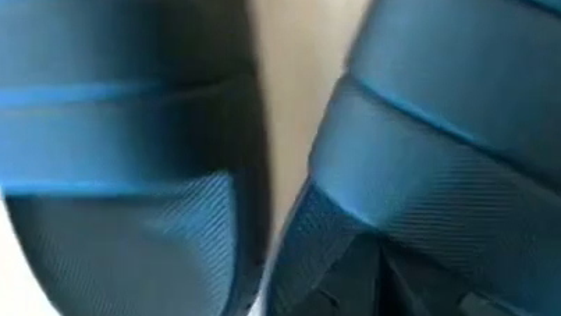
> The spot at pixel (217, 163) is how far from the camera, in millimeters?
Approximately 123 mm
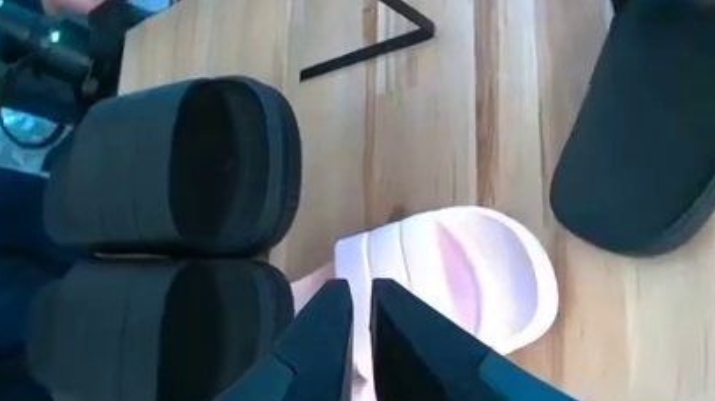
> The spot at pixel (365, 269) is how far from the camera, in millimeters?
Approximately 364 mm
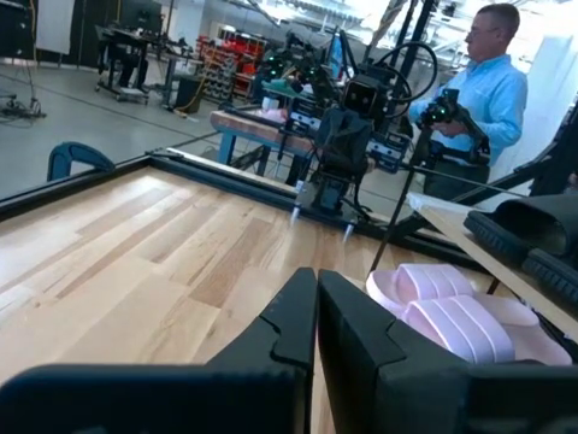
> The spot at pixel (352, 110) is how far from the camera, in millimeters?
Approximately 613 mm
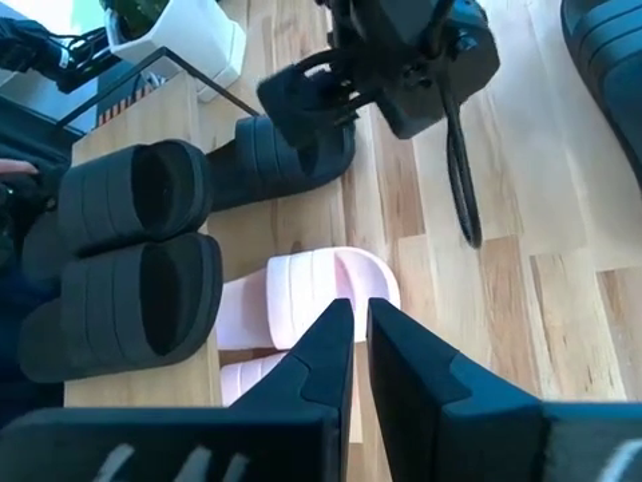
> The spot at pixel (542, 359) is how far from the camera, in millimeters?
Approximately 361 mm
